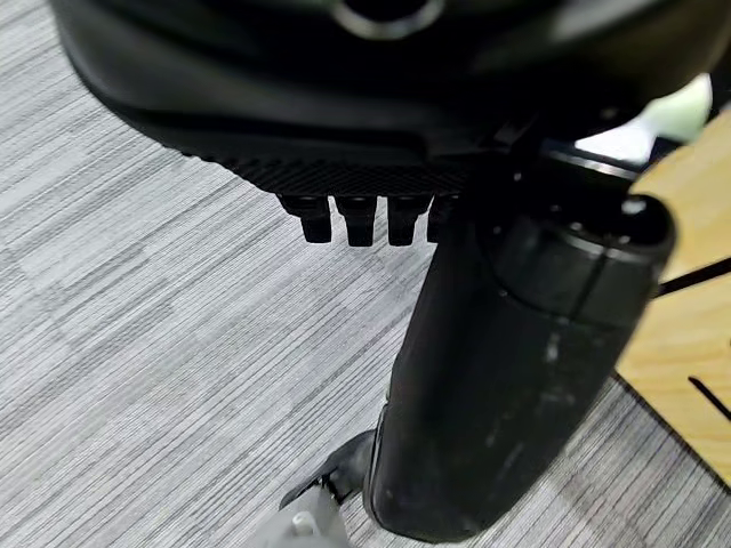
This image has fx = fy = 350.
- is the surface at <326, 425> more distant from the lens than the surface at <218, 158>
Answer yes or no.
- yes
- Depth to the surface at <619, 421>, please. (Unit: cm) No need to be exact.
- 61 centimetres
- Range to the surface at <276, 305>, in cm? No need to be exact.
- 63 centimetres
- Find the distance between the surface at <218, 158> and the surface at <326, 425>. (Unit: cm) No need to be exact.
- 57 centimetres
